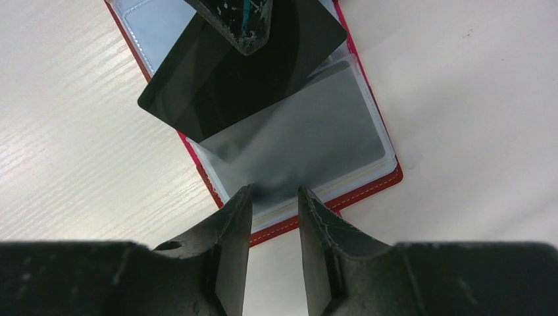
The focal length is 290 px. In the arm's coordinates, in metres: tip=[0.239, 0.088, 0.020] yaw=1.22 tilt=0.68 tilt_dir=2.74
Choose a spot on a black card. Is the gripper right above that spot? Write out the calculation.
Black card: at (214, 85)
Where the gripper would land: (274, 189)
Error right in the image ~ -0.027 m
Error up in the image ~ 0.053 m
Image right, in the arm's axes = (cos(yaw), sin(yaw)) = (cos(1.22), sin(1.22)) = (0.344, 0.939)
Image up, in the arm's axes = (-sin(yaw), cos(yaw)) = (-0.939, 0.344)
Move = error right * image right + error up * image up = -0.027 * (0.344, 0.939) + 0.053 * (-0.939, 0.344) = (-0.059, -0.007) m
Target = tip + move = (0.239, 0.088) + (-0.059, -0.007) = (0.180, 0.081) m
Distance to move = sqrt((-0.059)**2 + (-0.007)**2) = 0.059 m
Lined up (within 0.02 m)? 0.059 >= 0.02, so no
